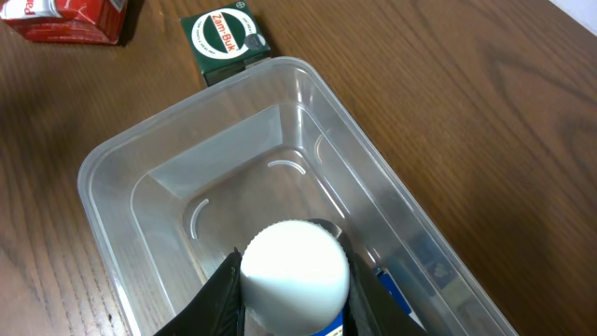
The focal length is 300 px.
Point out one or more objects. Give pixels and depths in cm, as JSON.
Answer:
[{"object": "white cap", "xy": [294, 266], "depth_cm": 7.4}]

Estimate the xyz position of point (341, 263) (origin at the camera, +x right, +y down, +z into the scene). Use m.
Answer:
(0.012, 0.025, 0.078)

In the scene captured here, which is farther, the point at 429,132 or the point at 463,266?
the point at 429,132

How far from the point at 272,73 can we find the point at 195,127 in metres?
0.051

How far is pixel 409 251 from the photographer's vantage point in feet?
0.529

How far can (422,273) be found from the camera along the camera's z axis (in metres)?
0.160

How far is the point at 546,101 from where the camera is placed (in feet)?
0.890

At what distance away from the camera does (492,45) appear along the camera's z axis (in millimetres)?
292

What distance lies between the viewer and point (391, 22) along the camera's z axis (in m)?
0.300

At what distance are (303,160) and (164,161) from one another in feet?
0.365

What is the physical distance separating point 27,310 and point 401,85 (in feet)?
1.119

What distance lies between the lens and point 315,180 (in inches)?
9.61

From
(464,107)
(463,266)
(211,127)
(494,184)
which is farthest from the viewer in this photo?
(464,107)

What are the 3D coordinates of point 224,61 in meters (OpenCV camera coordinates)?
(-0.059, -0.087, 0.249)

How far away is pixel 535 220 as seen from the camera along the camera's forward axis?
0.235 meters

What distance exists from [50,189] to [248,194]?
15.9 centimetres

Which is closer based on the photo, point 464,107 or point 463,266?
point 463,266

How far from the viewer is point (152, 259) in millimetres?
161
